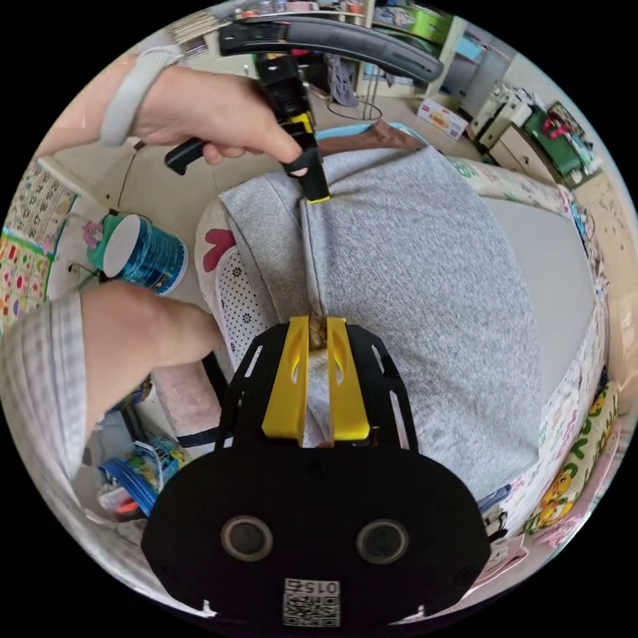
### Let me know the depth of the surface at <446, 454>.
(A) 31.0 centimetres (B) 7.0 centimetres (C) 14.8 centimetres (D) 65.2 centimetres
(C)

### How far is the surface at <310, 234> located from the surface at <459, 350>?
(A) 15.0 centimetres (B) 46.3 centimetres (C) 31.8 centimetres (D) 21.8 centimetres
(D)

### Give me the range from the camera to the surface at <310, 234>.
(A) 19.7 centimetres (B) 34.5 centimetres
(A)

### I want to know how far the surface at <459, 350> is from the camera.
(A) 4.1 centimetres (B) 18.1 centimetres (C) 38.0 centimetres (D) 8.6 centimetres
(B)

### please estimate depth for the surface at <400, 362>
(A) 183.6 centimetres (B) 38.6 centimetres (C) 84.2 centimetres (D) 17.7 centimetres
(D)

### Depth to the surface at <458, 325>, please.
(A) 18.5 centimetres (B) 34.8 centimetres
(A)

### What distance separates the surface at <391, 242> from the camera?
(A) 19.9 centimetres (B) 29.6 centimetres
(A)

### need distance the surface at <446, 454> to the surface at <456, 248>
(A) 25.0 centimetres (B) 37.5 centimetres (C) 56.1 centimetres
(A)

